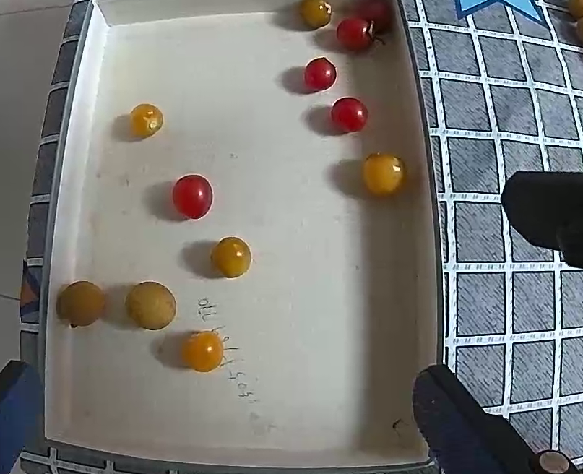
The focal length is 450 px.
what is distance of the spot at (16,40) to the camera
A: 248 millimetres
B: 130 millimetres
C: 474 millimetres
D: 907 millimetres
D
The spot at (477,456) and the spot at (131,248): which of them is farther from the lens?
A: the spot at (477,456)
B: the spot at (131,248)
B
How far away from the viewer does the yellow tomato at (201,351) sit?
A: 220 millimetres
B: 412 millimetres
A
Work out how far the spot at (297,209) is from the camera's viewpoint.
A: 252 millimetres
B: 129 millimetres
A
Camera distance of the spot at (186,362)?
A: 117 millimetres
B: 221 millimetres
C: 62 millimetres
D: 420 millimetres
B
